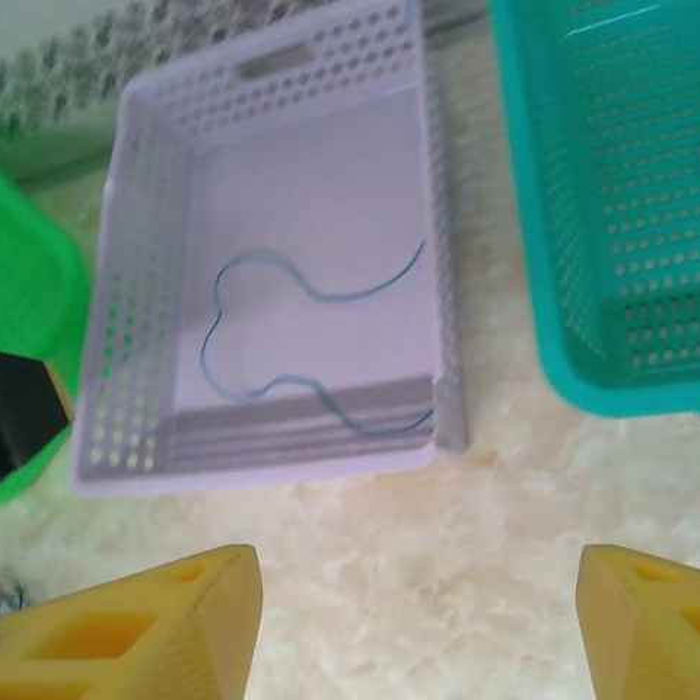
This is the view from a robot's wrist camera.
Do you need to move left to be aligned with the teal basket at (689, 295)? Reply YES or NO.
NO

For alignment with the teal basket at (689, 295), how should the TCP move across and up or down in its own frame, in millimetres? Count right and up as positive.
(168, -46)

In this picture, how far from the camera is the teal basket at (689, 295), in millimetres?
349

